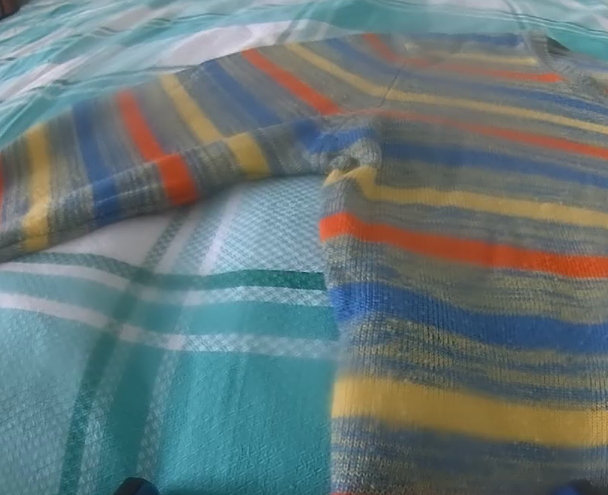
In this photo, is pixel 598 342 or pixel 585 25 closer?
pixel 598 342

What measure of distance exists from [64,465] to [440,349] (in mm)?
95

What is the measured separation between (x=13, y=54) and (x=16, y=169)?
426mm

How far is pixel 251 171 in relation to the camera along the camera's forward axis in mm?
171

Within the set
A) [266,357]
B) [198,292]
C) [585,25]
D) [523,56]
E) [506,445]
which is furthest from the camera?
[585,25]

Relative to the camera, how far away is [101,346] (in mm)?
119

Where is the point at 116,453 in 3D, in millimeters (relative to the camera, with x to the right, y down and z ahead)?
(-45, 45, 95)

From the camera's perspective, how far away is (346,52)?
257 millimetres

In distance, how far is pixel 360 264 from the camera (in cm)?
12.1

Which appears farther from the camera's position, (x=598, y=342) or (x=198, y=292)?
(x=198, y=292)

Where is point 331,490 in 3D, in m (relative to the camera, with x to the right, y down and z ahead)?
(0.005, 0.047, 0.082)

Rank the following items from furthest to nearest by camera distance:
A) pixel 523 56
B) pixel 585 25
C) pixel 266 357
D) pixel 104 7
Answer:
pixel 104 7, pixel 585 25, pixel 523 56, pixel 266 357

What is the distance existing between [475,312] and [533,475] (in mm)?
43

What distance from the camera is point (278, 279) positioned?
0.13 metres

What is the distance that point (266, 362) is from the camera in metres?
0.11

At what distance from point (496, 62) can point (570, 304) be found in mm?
192

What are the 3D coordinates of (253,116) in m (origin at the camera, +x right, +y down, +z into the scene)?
(-0.023, -0.060, 0.204)

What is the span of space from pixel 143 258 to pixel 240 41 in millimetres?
205

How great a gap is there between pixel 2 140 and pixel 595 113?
1.088ft

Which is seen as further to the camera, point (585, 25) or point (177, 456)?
point (585, 25)

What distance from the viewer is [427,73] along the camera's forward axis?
23.1 centimetres

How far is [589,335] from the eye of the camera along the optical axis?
0.10 metres

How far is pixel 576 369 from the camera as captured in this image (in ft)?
0.32
